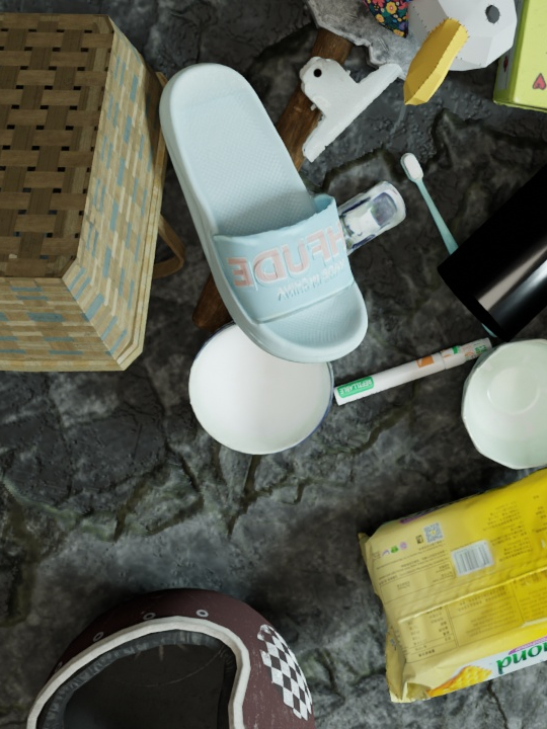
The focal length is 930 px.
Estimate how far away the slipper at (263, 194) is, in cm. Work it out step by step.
Edge pixels: (211, 64), (317, 363)
Physical span parallel to the image plane: about 24.0 cm
Span in the image = sqrt((317 - 211)^2 + (363 - 64)^2) = 317 px
Depth = focal length * physical span / span in the image = 930 * 24.0 / 317 = 70.4 cm
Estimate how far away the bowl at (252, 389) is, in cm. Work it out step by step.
Edge pixels: (190, 366), (322, 421)
Physical span parallel to the image plane: about 12.0 cm
Span in the image = sqrt((322 - 190)^2 + (421 - 366)^2) = 143 px
Depth = focal length * physical span / span in the image = 930 * 12.0 / 143 = 78.0 cm
